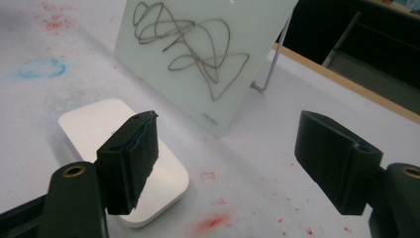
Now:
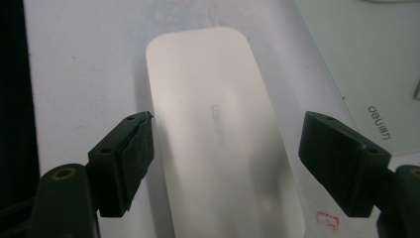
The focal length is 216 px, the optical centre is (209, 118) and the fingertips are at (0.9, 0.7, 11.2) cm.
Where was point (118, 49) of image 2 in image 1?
[31, 134]
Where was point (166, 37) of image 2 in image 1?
[70, 114]
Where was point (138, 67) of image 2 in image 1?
[51, 140]
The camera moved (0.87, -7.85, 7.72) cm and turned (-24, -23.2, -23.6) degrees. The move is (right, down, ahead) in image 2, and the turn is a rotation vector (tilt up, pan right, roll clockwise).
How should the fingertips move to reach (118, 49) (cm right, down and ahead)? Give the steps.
Match in image 1: (31, 134)
Lens distortion: small
Corrected for the turn = (31, 134) rotated by (24, 23.2, 23.6) degrees = (158, -3)
Parallax in y = -3 - 49 = -52 px
Pixels from centre = -3 - 118 = -121 px
Depth = (focal length · move down - pixels from centre · move ahead) / parallax = (216 · (-7.85) - (-121) · 7.72) / (-52) = (-1695.6 - (-934.12)) / (-52) = -761.48 / (-52) = 14.6 cm
Right of the camera = (x - centre x) · depth / focal length = (118 - 209) · 14.6 / 216 = -6.2 cm
Down from the camera = (y - centre y) · depth / focal length = (49 - 118) · 14.6 / 216 = -4.7 cm
From the fingertips = (right, down, depth) - fingertips = (-6.2, -4.7, 14.6) - (0.9, 0.7, 11.2) = (-7.1, -5.4, 3.4) cm
Would the fingertips close on that exact spot? no
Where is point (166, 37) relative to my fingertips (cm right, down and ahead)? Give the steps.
Match in image 1: (70, 114)
Lens distortion: small
Corrected for the turn = (70, 114) rotated by (24, 23.2, 23.6) degrees = (192, -13)
Parallax in y = -13 - 37 = -50 px
Pixels from centre = -13 - 118 = -131 px
Depth = (focal length · move down - pixels from centre · move ahead) / parallax = (216 · (-7.85) - (-131) · 7.72) / (-50) = (-1695.6 - (-1011.32)) / (-50) = -684.28 / (-50) = 13.7 cm
Right of the camera = (x - centre x) · depth / focal length = (166 - 209) · 13.7 / 216 = -2.7 cm
Down from the camera = (y - centre y) · depth / focal length = (37 - 118) · 13.7 / 216 = -5.1 cm
From the fingertips = (right, down, depth) - fingertips = (-2.7, -5.1, 13.7) - (0.9, 0.7, 11.2) = (-3.6, -5.8, 2.5) cm
Would the fingertips close on that exact spot? no
